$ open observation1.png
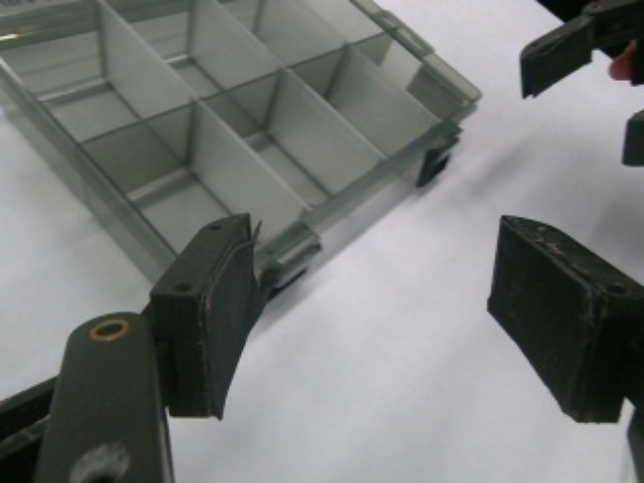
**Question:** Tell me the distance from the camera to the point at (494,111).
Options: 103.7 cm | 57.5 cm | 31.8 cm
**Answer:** 31.8 cm

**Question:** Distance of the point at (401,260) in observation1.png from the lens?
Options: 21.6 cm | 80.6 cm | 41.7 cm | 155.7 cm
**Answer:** 21.6 cm

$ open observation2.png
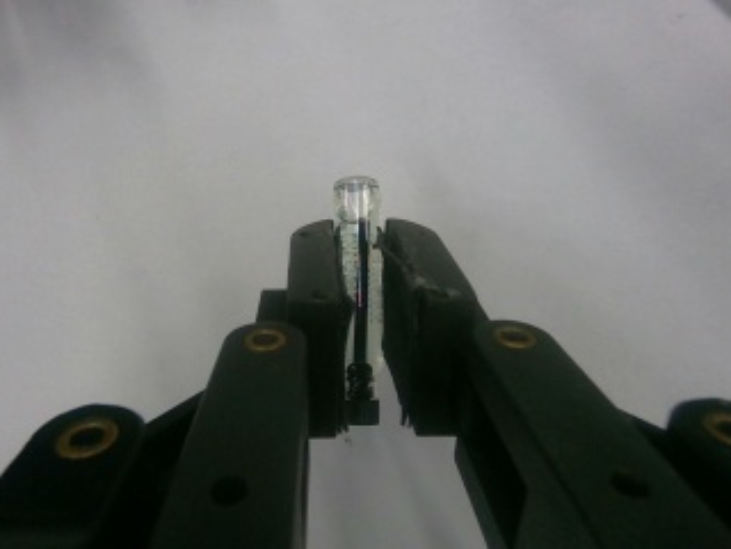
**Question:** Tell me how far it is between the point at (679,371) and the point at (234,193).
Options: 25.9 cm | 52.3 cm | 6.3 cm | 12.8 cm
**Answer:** 12.8 cm

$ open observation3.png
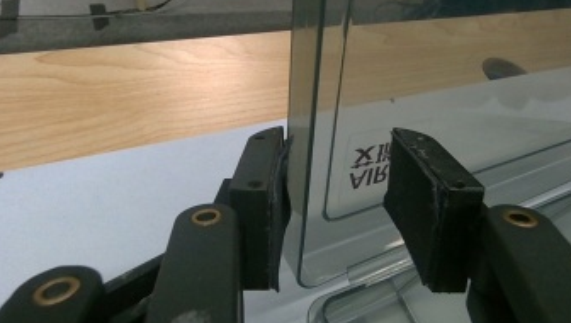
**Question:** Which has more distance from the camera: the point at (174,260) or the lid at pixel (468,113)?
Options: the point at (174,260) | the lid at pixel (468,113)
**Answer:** the lid at pixel (468,113)

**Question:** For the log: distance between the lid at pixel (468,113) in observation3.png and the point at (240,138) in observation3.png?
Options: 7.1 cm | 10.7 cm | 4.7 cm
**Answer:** 10.7 cm

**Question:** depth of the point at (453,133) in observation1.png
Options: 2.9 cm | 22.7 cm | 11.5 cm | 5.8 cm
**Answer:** 22.7 cm

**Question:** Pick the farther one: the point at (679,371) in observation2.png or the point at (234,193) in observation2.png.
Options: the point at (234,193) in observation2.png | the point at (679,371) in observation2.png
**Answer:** the point at (234,193) in observation2.png

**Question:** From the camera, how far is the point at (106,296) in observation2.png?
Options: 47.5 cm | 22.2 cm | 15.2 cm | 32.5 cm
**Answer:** 15.2 cm

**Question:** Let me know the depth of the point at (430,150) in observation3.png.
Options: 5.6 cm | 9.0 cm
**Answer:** 9.0 cm

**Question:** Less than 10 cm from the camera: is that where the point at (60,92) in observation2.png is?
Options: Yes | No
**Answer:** No

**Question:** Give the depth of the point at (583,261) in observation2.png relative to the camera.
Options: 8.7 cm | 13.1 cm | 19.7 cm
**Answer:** 13.1 cm

